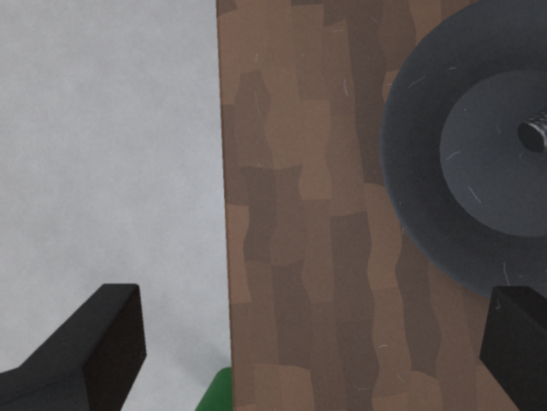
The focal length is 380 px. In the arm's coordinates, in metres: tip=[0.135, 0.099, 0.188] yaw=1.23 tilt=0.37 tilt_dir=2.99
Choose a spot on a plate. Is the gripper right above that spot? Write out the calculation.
Plate: at (473, 145)
Where the gripper would land: (307, 273)
Offset right in the image ≈ 0.083 m
Offset up in the image ≈ 0.065 m
Image right, in the arm's axes = (cos(yaw), sin(yaw)) = (cos(1.23), sin(1.23)) = (0.334, 0.942)
Image up, in the arm's axes = (-sin(yaw), cos(yaw)) = (-0.942, 0.334)
Move = offset right · image right + offset up · image up = 0.083 · (0.334, 0.942) + 0.065 · (-0.942, 0.334) = (-0.034, 0.100) m
Target = tip + move = (0.135, 0.099) + (-0.034, 0.100) = (0.101, 0.199) m
Distance to move = √((-0.034)² + 0.100²) = 0.106 m
Lined up (within 0.02 m)? 0.106 ≥ 0.02, so no
